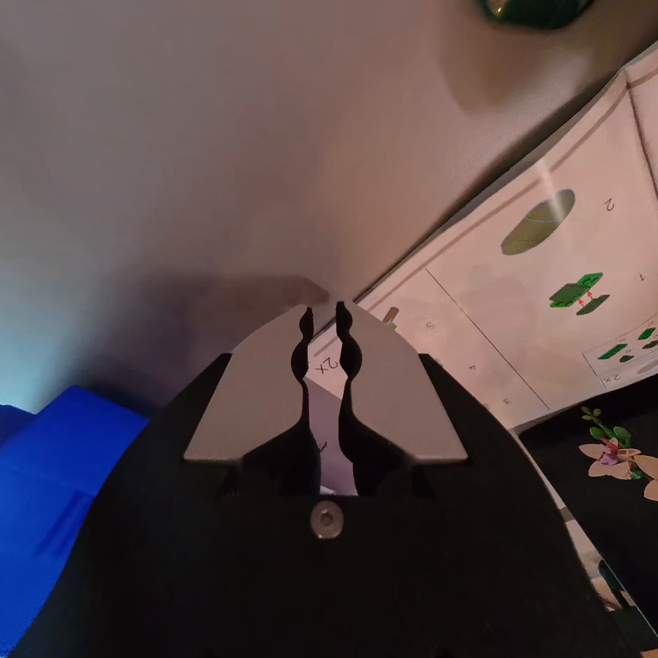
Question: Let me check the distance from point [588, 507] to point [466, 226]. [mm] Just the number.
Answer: 200

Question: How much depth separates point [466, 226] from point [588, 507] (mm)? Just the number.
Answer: 47

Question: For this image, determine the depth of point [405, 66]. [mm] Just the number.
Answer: 101

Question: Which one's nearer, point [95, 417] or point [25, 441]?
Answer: point [25, 441]

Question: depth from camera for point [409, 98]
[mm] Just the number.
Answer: 106

